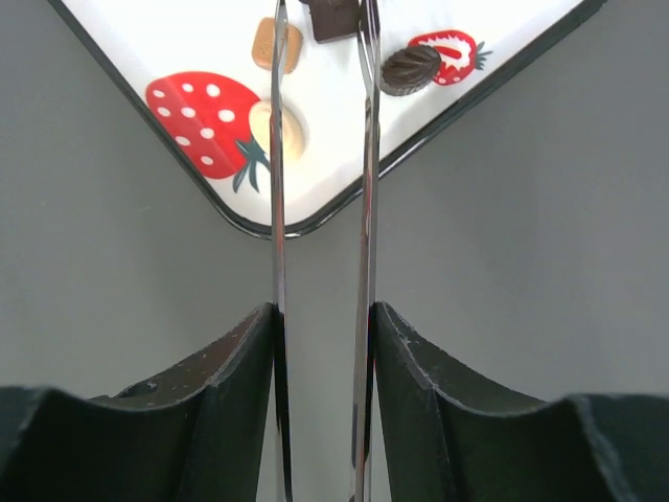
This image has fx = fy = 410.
How far does the dark chocolate near (412,67) extend at its longest? Use a full sentence.
The longest visible dimension of the dark chocolate near (412,67) is 3.5 cm.
Please work out how wide the dark chocolate near (412,67) is. Use a full sentence.
To grasp the dark chocolate near (412,67), the gripper must open about 2.3 cm.
the depth at the dark chocolate near (412,67)? Use a full sentence.
Looking through the camera, the dark chocolate near (412,67) is about 22.3 cm away.
